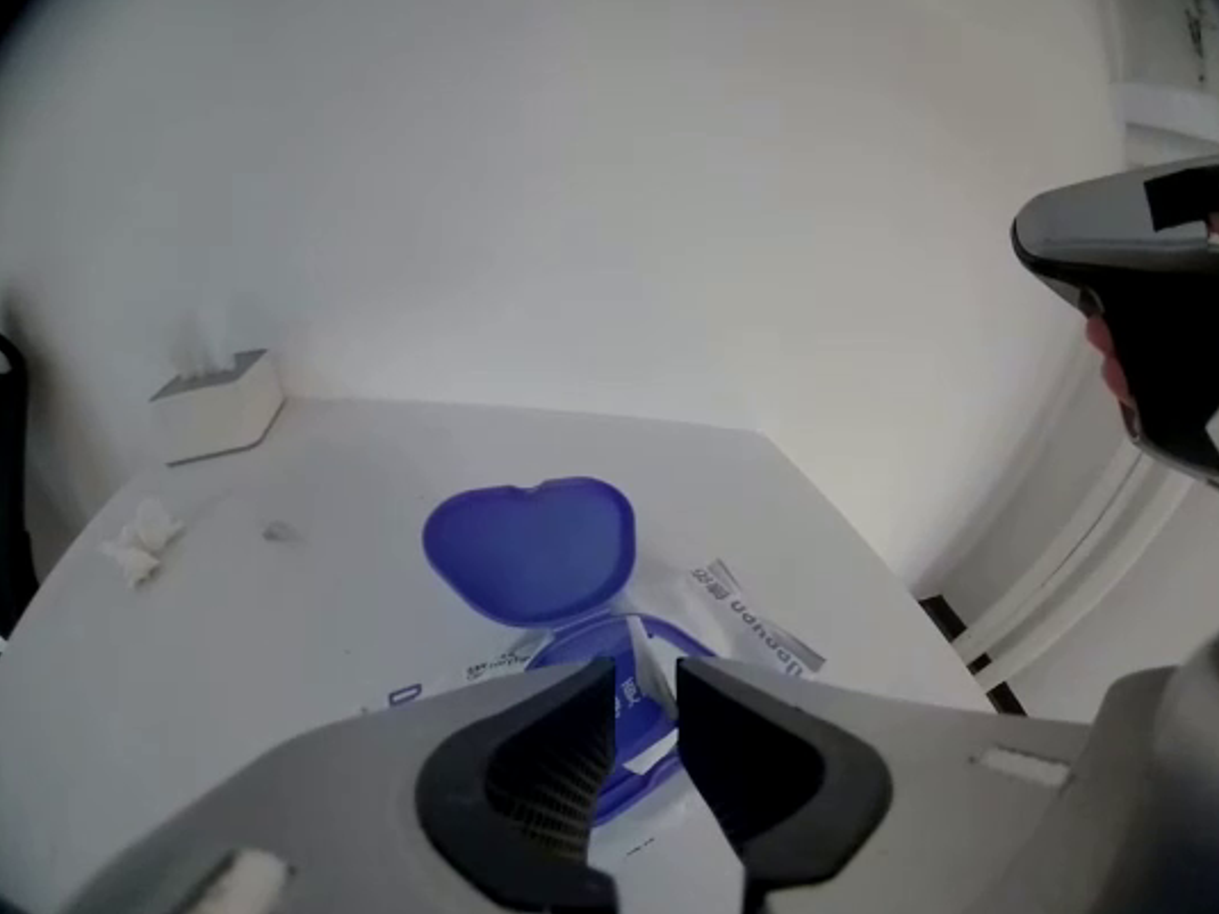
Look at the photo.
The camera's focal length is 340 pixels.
- length estimate for the blue lid @ (538, 557): 9.9 cm
